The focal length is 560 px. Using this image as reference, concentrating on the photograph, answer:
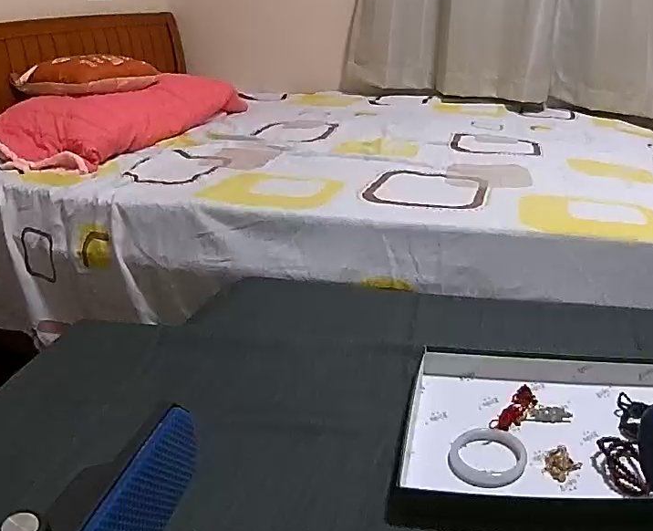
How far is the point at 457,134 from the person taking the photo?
148.7 cm

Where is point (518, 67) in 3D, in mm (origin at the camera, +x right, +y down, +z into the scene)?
(694, -737, 1908)

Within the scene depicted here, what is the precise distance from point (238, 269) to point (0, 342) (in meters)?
0.80

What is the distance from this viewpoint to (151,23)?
2177 millimetres

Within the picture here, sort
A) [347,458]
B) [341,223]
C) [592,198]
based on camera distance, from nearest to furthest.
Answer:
[347,458], [341,223], [592,198]

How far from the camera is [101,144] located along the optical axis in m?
1.27

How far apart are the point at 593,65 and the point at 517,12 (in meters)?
0.34

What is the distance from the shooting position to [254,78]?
2328 millimetres

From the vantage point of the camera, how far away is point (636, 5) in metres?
1.67

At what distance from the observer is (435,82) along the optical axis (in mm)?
2066

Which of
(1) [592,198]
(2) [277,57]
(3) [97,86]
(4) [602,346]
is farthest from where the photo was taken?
(2) [277,57]

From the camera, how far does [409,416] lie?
491 millimetres

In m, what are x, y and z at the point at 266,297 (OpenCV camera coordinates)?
(-0.087, 0.047, 0.815)

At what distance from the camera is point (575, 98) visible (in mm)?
1898

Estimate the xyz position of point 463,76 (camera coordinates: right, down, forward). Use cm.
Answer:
(50.0, -71.3, 198.4)

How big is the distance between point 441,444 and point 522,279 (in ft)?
1.24

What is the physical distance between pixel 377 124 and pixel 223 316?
1.02 meters

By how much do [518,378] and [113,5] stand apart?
211.6 cm

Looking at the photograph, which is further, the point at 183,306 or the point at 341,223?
the point at 183,306

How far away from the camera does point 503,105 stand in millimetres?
2014

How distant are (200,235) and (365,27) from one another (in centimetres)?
146.3

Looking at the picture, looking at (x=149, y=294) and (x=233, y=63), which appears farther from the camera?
(x=233, y=63)
